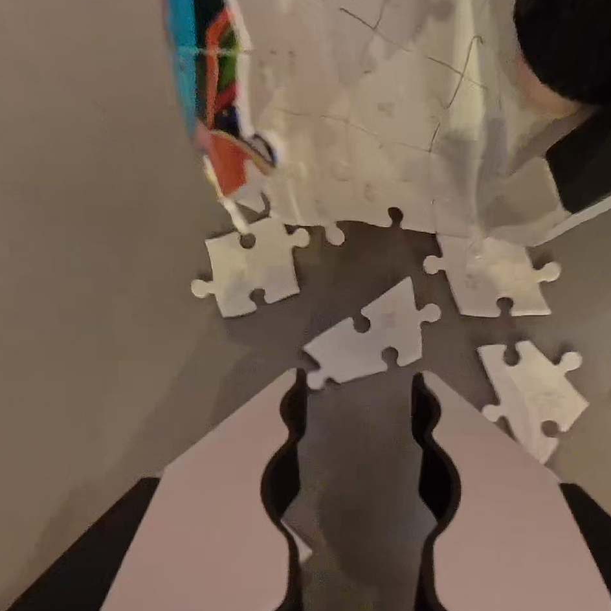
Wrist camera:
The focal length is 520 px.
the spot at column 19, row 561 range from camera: 16 cm.
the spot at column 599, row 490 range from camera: 14 cm.
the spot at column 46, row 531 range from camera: 17 cm.
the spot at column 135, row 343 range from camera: 18 cm.
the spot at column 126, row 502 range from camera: 9 cm.
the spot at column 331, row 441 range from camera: 16 cm.
